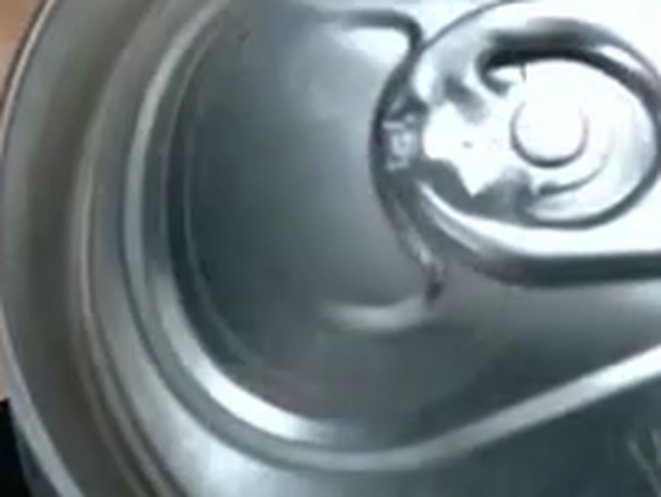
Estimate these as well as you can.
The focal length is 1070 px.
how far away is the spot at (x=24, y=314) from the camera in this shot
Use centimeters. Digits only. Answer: 6.7
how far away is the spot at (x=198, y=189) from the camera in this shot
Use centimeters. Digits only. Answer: 6.8
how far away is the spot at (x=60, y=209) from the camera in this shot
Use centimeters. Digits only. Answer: 7.0
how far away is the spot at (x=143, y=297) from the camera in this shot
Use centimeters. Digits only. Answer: 6.7
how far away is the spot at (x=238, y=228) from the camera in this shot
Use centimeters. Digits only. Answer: 6.7
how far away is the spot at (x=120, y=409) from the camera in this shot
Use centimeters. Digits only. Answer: 6.5
